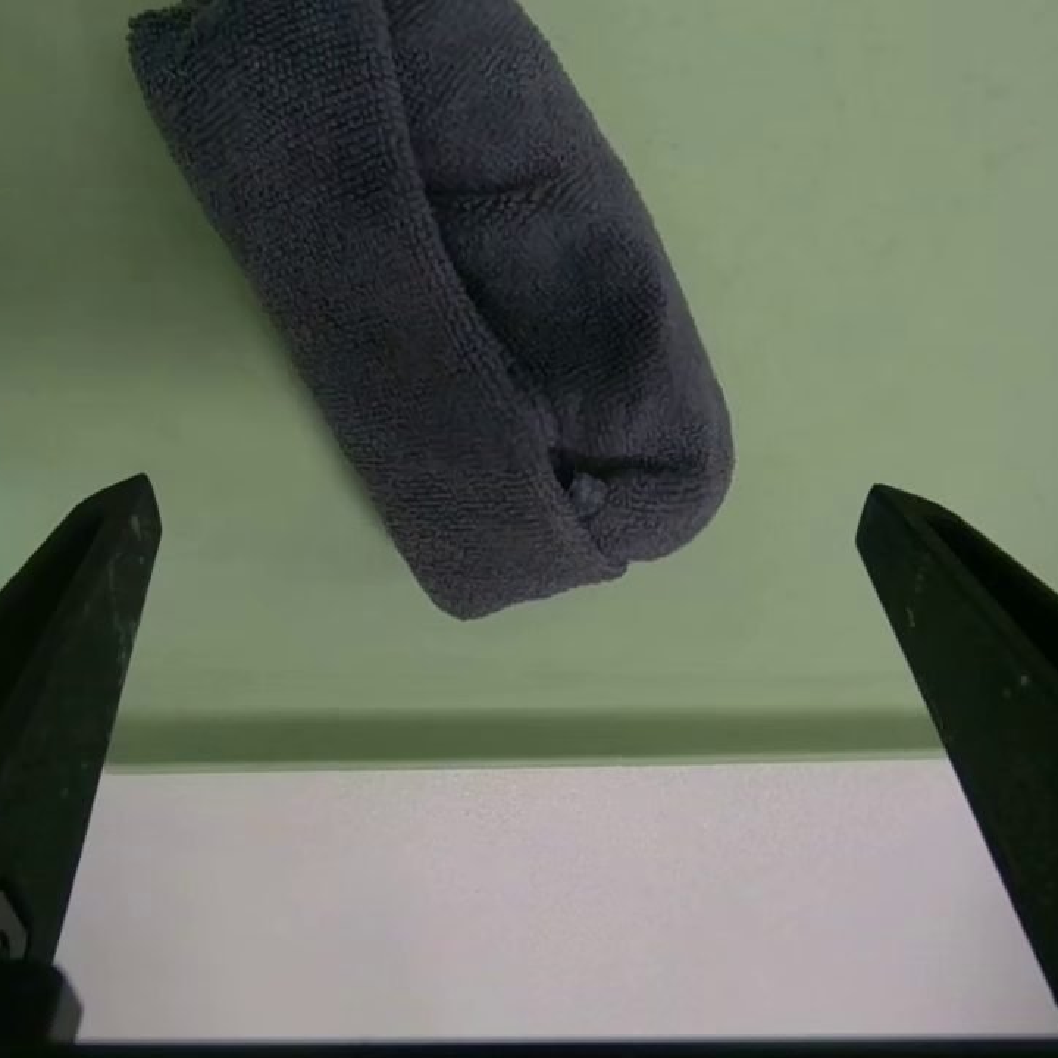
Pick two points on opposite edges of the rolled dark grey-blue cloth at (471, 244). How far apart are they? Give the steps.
True size ≈ 6.2 cm
Opposite edges: (288, 351), (619, 160)
Apparent size = √((619 − 288)² + (351 − 160)²) = 382 px
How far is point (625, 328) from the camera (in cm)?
15.3
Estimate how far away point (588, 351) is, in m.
0.154
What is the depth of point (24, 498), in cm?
19.0
